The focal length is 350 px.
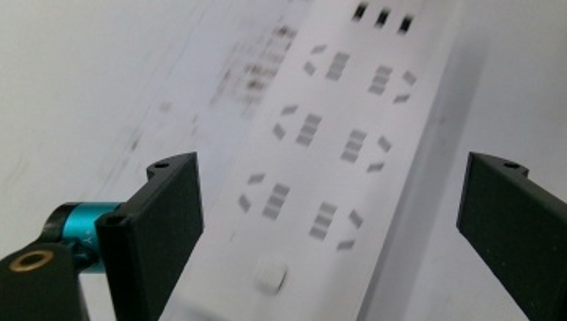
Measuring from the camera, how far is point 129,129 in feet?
0.771

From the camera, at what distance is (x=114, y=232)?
70 mm

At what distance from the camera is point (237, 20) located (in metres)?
0.256

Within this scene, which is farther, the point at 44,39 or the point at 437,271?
the point at 44,39

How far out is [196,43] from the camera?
0.831 ft

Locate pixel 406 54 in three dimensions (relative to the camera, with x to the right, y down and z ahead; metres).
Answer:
(0.070, -0.060, 0.198)

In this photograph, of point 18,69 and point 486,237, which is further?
point 18,69

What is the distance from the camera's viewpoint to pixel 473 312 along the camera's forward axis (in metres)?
0.175

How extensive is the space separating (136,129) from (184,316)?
0.121 meters

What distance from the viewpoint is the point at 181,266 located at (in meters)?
0.094

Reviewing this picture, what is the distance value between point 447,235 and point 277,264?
96 millimetres

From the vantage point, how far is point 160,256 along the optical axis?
8.2 centimetres

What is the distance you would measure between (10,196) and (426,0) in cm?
28.3

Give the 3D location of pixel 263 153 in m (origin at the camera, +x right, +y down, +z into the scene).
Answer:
(-0.010, -0.003, 0.187)

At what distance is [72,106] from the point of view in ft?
0.809

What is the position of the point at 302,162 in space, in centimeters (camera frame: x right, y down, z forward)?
(1.0, 0.1, 18.3)

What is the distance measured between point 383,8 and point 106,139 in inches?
7.56

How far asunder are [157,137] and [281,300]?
13.2cm

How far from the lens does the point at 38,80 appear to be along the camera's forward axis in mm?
257

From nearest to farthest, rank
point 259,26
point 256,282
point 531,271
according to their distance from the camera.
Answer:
1. point 531,271
2. point 256,282
3. point 259,26

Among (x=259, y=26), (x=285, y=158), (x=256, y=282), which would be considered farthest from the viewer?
(x=259, y=26)

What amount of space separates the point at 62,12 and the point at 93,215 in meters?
0.265

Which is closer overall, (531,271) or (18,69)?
(531,271)
